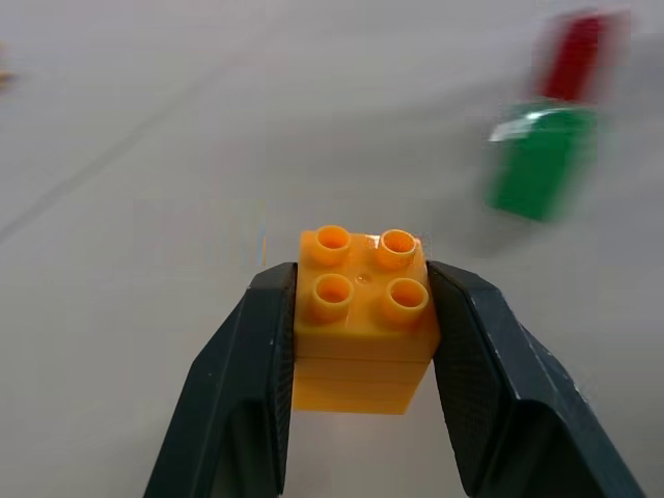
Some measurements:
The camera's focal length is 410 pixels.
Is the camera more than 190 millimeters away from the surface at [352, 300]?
nope
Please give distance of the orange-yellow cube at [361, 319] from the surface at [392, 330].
That's roughly 7 millimeters.
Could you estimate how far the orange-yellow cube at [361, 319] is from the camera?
Depth: 87 millimeters.
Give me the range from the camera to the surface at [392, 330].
85 millimeters from the camera.
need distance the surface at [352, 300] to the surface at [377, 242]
19 millimeters or so.
